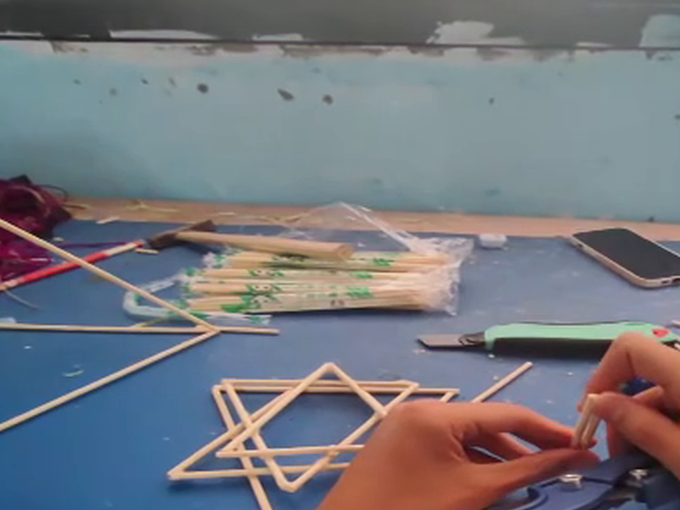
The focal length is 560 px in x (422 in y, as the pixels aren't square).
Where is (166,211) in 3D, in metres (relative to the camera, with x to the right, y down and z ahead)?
(-0.204, -0.058, 0.809)

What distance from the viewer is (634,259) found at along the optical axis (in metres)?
0.534

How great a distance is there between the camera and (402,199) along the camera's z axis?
2.610ft

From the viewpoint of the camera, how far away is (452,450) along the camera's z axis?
21.8 centimetres

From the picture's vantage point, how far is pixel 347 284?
49.7cm

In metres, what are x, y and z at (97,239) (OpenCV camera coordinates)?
(-0.253, -0.010, 0.708)

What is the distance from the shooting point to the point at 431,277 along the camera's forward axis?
48.6 cm

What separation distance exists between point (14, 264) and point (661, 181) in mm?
714

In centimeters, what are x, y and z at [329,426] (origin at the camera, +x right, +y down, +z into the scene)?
(-0.9, 13.9, 33.9)

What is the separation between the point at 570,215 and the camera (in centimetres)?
73.8

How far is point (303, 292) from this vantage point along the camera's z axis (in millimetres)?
499

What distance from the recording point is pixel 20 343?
0.490 m

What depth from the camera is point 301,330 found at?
1.510 ft
